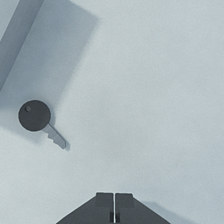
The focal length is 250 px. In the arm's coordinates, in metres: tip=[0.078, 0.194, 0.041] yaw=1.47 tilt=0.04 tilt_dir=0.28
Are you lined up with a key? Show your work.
Key: at (39, 120)
Going straight down, the gripper lands at: (113, 188)
Gap right in the picture ≈ -0.051 m
Gap up in the picture ≈ 0.046 m
Picture right, in the arm's axes = (cos(yaw), sin(yaw)) = (cos(1.47), sin(1.47)) = (0.101, 0.995)
Picture up, in the arm's axes = (-sin(yaw), cos(yaw)) = (-0.995, 0.101)
Move = gap right · picture right + gap up · picture up = -0.051 · (0.101, 0.995) + 0.046 · (-0.995, 0.101) = (-0.051, -0.046) m
Target = tip + move = (0.078, 0.194) + (-0.051, -0.046) = (0.027, 0.148) m
Length of the move = √((-0.051)² + (-0.046)²) = 0.069 m
Lined up (within 0.02 m)? 0.069 ≥ 0.02, so no
